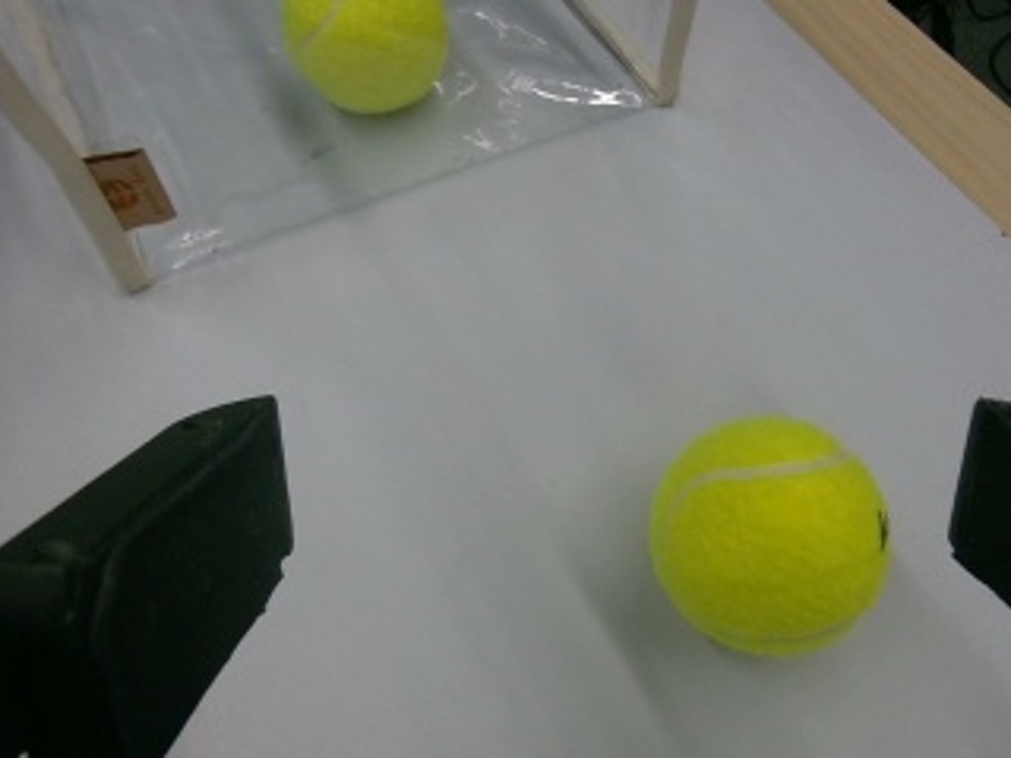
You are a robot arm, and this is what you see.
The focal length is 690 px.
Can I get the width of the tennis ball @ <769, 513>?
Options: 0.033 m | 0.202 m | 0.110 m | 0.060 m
0.060 m
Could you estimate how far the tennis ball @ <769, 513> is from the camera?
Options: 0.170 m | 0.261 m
0.170 m
